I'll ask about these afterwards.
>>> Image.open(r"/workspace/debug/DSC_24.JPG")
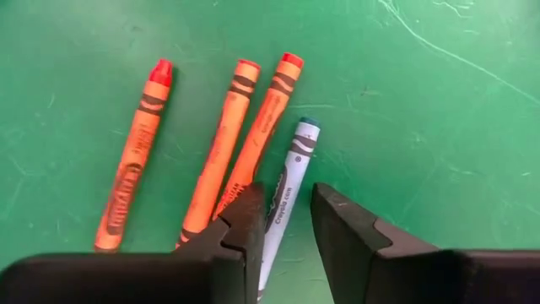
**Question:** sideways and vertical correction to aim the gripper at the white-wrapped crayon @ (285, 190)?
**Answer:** 4 mm left, 6 mm up

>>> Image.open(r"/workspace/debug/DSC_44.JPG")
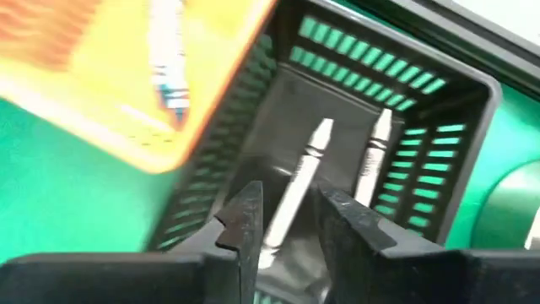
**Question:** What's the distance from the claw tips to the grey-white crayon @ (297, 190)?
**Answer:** 52 mm

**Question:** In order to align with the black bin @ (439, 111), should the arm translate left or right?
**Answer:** right

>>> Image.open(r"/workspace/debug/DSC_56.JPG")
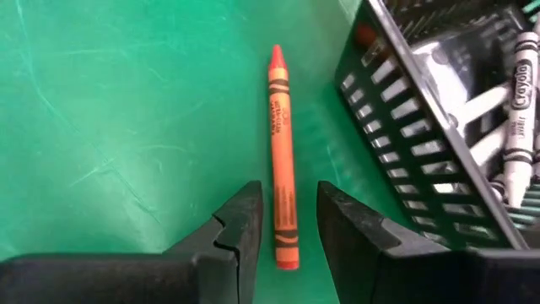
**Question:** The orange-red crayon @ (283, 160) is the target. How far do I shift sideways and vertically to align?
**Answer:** 5 mm left, 14 mm up

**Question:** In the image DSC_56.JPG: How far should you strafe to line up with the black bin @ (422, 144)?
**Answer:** 36 mm right

